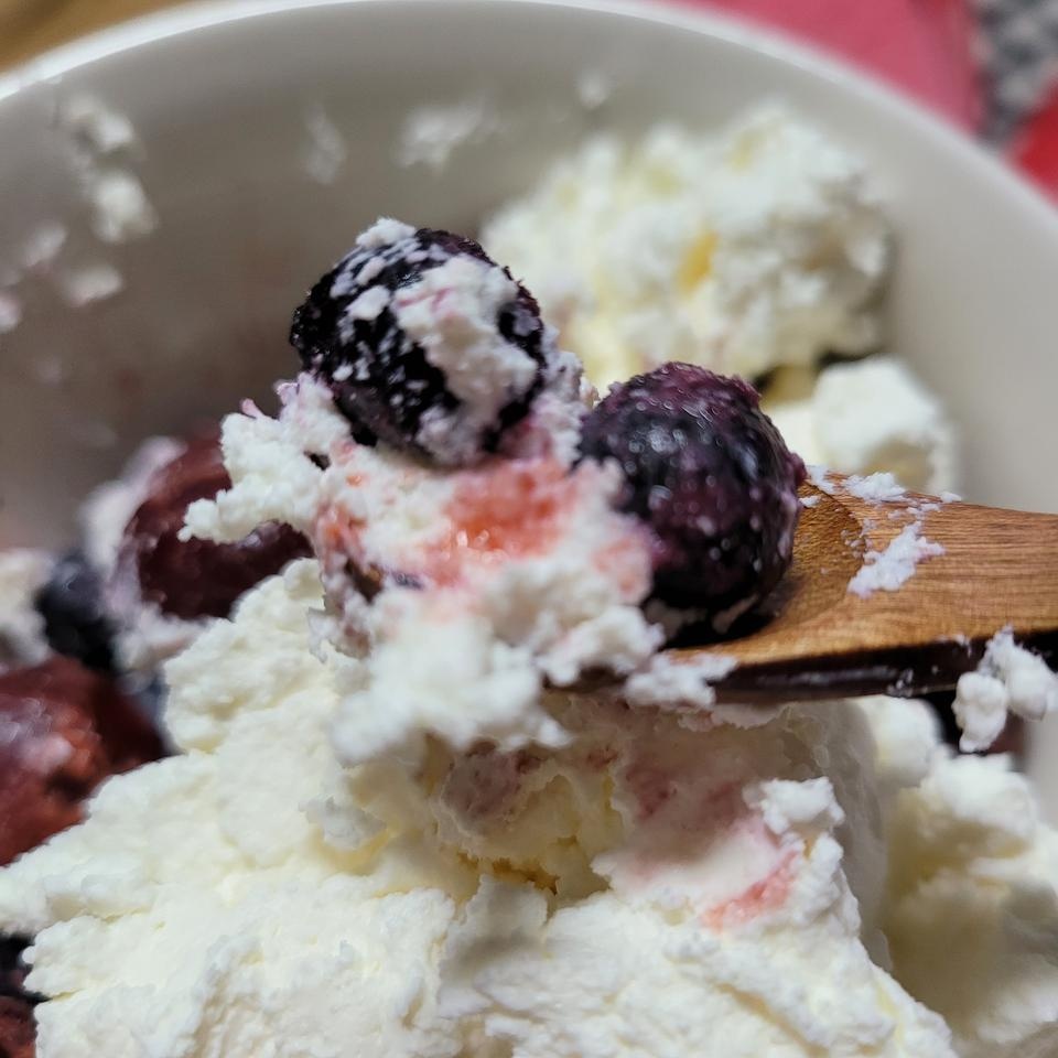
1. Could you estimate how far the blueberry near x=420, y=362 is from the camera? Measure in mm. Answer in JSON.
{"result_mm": 102}
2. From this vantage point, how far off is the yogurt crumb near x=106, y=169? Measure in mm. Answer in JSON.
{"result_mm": 137}
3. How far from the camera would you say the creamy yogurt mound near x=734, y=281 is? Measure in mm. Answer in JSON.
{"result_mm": 148}
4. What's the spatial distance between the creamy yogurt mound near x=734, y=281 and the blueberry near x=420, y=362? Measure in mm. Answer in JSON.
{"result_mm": 53}
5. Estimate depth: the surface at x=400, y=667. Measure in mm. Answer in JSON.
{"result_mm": 98}
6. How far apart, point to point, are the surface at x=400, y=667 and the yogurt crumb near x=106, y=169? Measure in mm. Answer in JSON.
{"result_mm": 61}
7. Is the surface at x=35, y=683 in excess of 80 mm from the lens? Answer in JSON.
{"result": true}
